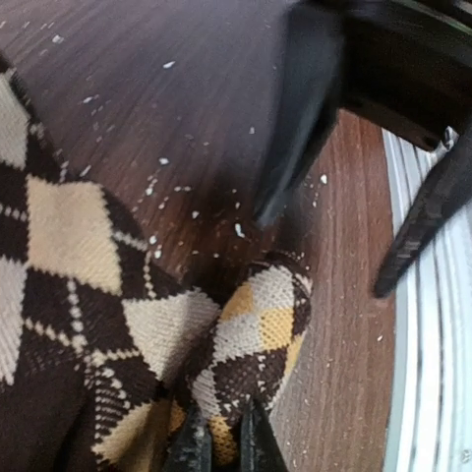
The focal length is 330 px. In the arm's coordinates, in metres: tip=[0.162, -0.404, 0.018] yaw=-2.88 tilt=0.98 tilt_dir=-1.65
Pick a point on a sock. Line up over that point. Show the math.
Sock: pixel (263, 324)
Going straight down, the gripper lands at: (225, 413)
Gap right in the picture ≈ 0.003 m
Gap up in the picture ≈ 0.025 m
Picture right, in the arm's axes = (cos(yaw), sin(yaw)) = (cos(-2.88), sin(-2.88)) = (-0.966, -0.259)
Picture up, in the arm's axes = (-sin(yaw), cos(yaw)) = (0.259, -0.966)
Move = gap right · picture right + gap up · picture up = 0.003 · (-0.966, -0.259) + 0.025 · (0.259, -0.966) = (0.004, -0.025) m
Goal = tip + move = (0.162, -0.404) + (0.004, -0.025) = (0.166, -0.429) m
Distance to move = √(0.004² + (-0.025)²) = 0.025 m
Lined up before the move (within 0.02 m)? 0.025 ≥ 0.02, so no
